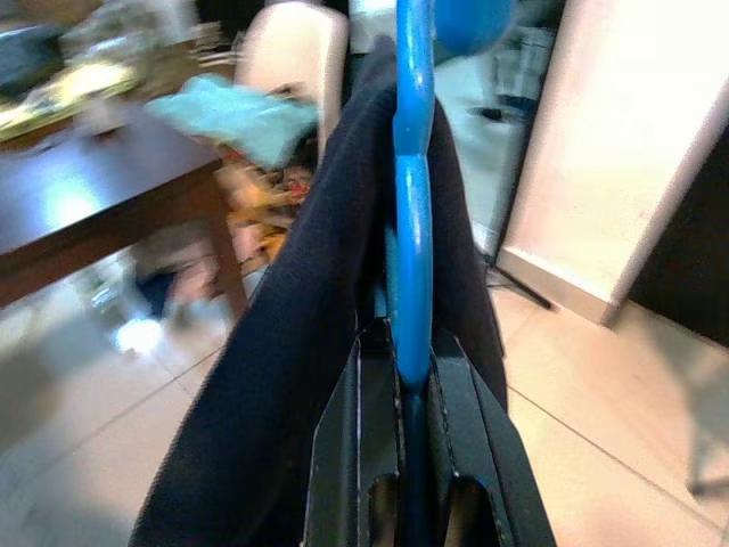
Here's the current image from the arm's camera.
Depth estimate for the blue bar at (410,228), please.
Answer:
81 millimeters
Depth estimate for point (527,162), please.
Answer:
1116 millimeters
Depth estimate for point (338,452), please.
Answer:
67 millimeters
